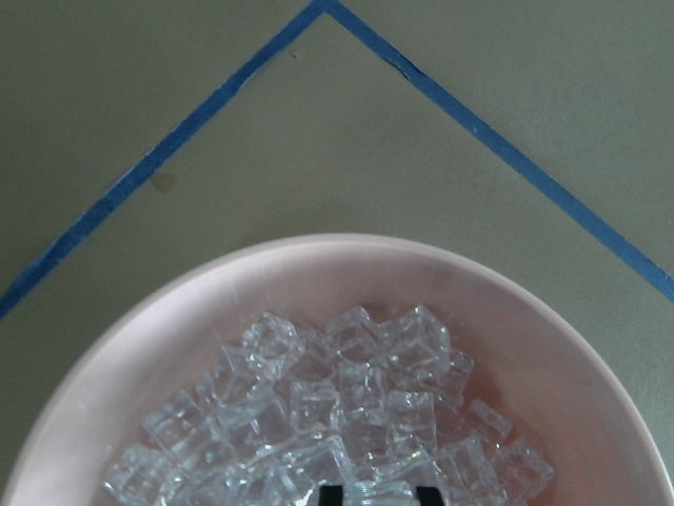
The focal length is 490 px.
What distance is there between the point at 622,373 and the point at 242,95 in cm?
25.0

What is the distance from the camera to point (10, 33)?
10.58 inches

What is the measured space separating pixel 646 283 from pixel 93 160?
0.990 ft

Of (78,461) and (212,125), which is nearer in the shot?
(78,461)

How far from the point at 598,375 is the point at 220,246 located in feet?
0.59

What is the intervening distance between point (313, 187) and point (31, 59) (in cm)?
17.1

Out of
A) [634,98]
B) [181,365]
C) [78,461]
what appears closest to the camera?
[78,461]

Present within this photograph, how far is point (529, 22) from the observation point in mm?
285

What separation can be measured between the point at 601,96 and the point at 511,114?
0.06m

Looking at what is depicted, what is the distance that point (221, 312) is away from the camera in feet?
0.62

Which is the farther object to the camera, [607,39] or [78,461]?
[607,39]

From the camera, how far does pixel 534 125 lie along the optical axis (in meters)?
0.27

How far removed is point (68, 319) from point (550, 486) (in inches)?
9.11

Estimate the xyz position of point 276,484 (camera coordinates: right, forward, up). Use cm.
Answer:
(-2.4, 18.8, -9.0)

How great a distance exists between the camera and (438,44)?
27.9 centimetres

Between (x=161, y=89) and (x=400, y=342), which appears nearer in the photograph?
(x=400, y=342)

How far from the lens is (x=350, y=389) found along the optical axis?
0.20 meters

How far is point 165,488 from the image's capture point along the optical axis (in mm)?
188

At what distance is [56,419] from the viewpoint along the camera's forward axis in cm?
14.8

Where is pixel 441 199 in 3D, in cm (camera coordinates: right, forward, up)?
(5.6, 26.3, 2.8)

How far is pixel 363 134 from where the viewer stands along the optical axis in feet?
0.88

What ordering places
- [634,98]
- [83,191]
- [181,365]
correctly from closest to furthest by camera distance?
1. [181,365]
2. [83,191]
3. [634,98]

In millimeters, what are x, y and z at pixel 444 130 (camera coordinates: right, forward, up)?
(59, 270, 67)
